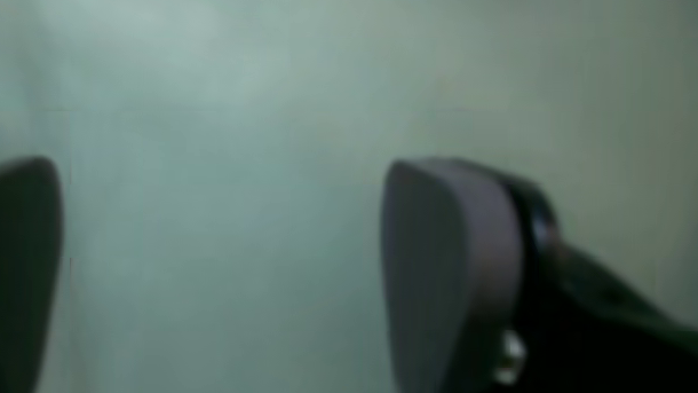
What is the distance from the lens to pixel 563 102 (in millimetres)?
215

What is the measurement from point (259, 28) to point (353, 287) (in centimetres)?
9.3

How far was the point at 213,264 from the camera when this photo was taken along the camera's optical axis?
20.4 cm

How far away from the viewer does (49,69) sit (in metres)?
0.21

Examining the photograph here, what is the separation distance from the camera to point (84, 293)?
20.0cm

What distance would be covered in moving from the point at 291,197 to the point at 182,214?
3.7cm

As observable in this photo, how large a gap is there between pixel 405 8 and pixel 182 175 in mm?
92

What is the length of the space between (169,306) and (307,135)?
0.242ft

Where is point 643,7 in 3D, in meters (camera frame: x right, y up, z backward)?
(0.090, 0.058, -0.220)

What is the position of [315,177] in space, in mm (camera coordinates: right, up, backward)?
(-12, 6, -209)

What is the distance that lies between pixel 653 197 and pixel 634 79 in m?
0.04

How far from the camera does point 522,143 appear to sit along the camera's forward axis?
0.696 feet

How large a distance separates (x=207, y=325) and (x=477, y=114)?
0.366 feet

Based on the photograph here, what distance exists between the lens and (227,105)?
210 mm

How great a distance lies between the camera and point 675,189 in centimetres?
21.3

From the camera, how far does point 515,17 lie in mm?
218

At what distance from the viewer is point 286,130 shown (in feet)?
0.69

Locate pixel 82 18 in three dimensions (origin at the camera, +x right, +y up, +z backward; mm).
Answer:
(-94, 63, -210)
